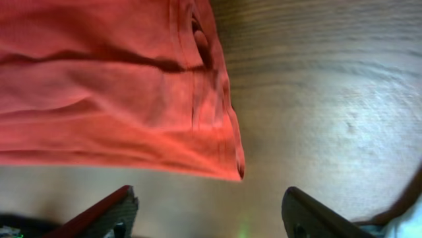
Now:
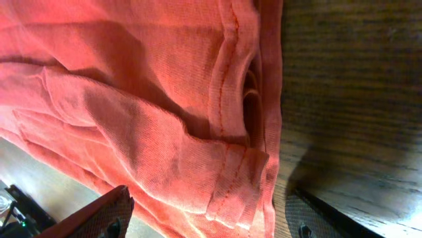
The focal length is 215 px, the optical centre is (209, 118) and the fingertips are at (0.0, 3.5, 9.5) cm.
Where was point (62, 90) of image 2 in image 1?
[37, 78]
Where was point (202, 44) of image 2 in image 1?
[155, 8]
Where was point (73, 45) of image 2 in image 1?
[35, 34]
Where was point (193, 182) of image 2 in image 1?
[178, 106]
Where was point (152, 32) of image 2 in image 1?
[109, 8]
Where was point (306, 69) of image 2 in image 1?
[226, 9]
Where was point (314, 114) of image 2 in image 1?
[239, 37]
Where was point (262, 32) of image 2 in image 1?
out of view
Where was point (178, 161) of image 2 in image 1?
[163, 96]
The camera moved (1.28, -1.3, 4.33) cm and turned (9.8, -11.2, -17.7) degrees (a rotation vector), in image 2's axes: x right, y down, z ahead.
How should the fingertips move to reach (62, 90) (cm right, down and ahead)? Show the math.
Match in image 1: (37, 78)
Lens distortion: small
Without the rotation = (37, 78) rotated by (-9.8, 11.2, 17.7) degrees = (112, 80)
Parallax in x = 112 - 62 = 50 px
Pixels from centre = 112 - 209 = -97 px
Depth = (focal length · move right - pixels from centre · move ahead) / parallax = (215 · 1.28 - (-97) · 4.33) / 50 = (275.2 - (-420.01)) / 50 = 695.21 / 50 = 13.9 cm
Right of the camera = (x - centre x) · depth / focal length = (62 - 209) · 13.9 / 215 = -9.5 cm
Down from the camera = (y - centre y) · depth / focal length = (90 - 118) · 13.9 / 215 = -1.8 cm
Offset = (right, down, depth) - fingertips = (-9.5, -1.8, 13.9) - (0.0, 3.5, 9.5) = (-9.5, -5.3, 4.4) cm
If I closed now, would that point be between the fingertips? no
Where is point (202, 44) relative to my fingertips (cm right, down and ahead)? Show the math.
Match in image 1: (155, 8)
Lens distortion: small
Without the rotation = (155, 8) rotated by (-9.8, 11.2, 17.7) degrees = (227, 48)
Parallax in x = 227 - 202 = 25 px
Pixels from centre = 227 - 209 = 18 px
Depth = (focal length · move right - pixels from centre · move ahead) / parallax = (215 · 1.28 - 18 · 4.33) / 25 = (275.2 - 77.94) / 25 = 197.26 / 25 = 7.9 cm
Right of the camera = (x - centre x) · depth / focal length = (202 - 209) · 7.9 / 215 = -0.3 cm
Down from the camera = (y - centre y) · depth / focal length = (44 - 118) · 7.9 / 215 = -2.7 cm
Offset = (right, down, depth) - fingertips = (-0.3, -2.7, 7.9) - (0.0, 3.5, 9.5) = (-0.3, -6.2, -1.6) cm
If I closed now, would that point be between the fingertips? no
